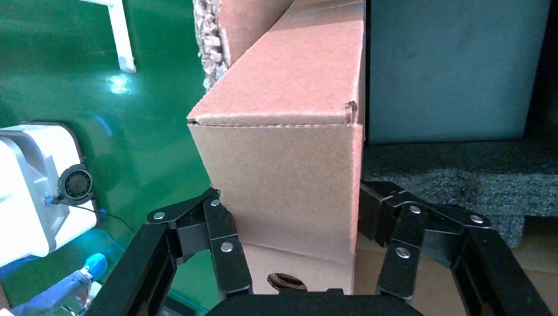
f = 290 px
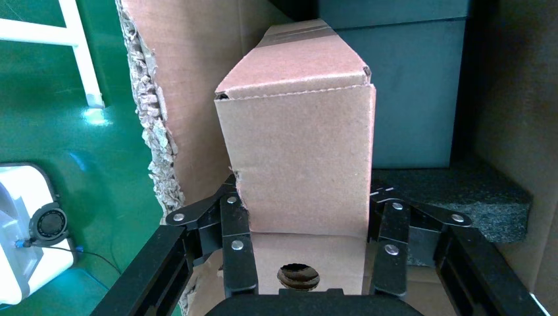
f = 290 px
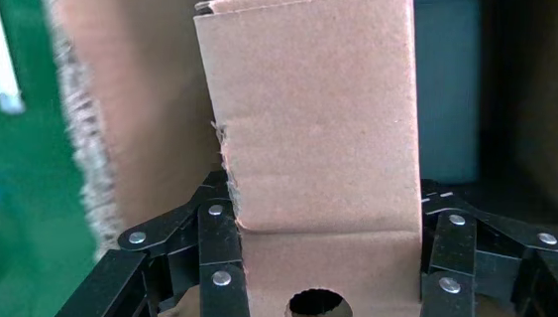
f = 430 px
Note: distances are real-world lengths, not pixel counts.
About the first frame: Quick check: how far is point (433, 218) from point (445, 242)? About 11 millimeters.
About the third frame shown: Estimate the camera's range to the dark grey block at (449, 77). About 402 millimeters from the camera.
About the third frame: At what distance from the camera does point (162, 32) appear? Its depth is about 299 millimeters.
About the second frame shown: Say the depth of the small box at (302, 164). Somewhere near 118 millimeters.
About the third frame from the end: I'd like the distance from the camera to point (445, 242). Roughly 114 millimeters.
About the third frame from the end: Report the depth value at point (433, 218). 120 millimeters or so.
